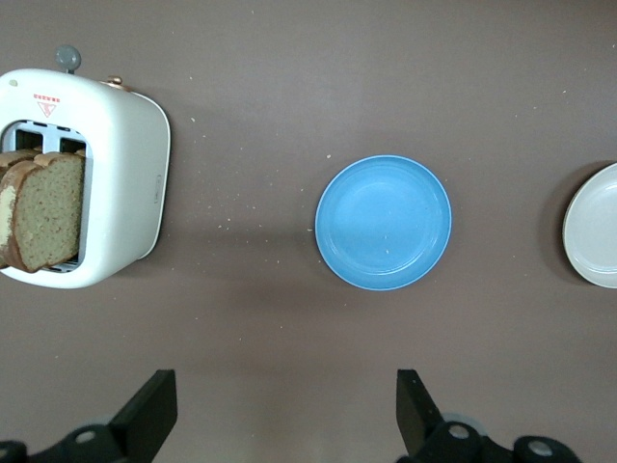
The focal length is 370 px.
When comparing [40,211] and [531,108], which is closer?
[40,211]

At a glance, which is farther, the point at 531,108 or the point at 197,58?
the point at 531,108

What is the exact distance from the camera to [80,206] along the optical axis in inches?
15.29

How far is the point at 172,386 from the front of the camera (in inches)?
5.77

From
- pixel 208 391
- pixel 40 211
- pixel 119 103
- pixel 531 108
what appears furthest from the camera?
pixel 208 391

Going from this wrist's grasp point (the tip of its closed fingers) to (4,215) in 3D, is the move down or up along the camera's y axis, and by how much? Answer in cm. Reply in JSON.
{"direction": "up", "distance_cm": 7.9}

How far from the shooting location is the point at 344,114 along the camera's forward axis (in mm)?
527

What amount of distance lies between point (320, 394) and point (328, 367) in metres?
0.051

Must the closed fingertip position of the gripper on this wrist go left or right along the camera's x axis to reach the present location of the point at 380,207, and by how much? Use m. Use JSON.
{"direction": "right", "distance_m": 0.111}

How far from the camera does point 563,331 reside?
0.612m

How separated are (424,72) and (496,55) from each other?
103mm

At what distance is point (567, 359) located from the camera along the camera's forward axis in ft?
2.044

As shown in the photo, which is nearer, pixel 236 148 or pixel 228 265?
pixel 236 148

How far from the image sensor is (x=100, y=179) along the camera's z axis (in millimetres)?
375

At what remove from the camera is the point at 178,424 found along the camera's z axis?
0.620 m

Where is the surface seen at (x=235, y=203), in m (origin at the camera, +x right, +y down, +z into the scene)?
(-0.111, -0.048, 0.546)

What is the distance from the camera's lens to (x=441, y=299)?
1.939 ft

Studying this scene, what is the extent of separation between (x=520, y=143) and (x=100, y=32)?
60.4 centimetres

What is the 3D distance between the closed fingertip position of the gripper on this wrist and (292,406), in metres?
0.508

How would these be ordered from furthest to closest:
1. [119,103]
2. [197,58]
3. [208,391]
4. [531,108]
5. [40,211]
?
[208,391] → [531,108] → [197,58] → [119,103] → [40,211]

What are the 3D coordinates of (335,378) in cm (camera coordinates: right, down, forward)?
(3.8, 23.5, 61.2)

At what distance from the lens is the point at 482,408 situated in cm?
63.5

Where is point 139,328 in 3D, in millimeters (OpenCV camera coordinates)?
(-269, 145, 581)

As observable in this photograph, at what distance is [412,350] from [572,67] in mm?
481

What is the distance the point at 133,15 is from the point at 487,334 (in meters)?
0.701

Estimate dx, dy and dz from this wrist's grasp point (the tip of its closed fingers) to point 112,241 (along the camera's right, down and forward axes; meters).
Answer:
(-0.203, -0.056, 0.234)

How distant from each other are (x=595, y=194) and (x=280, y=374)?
55.9 cm
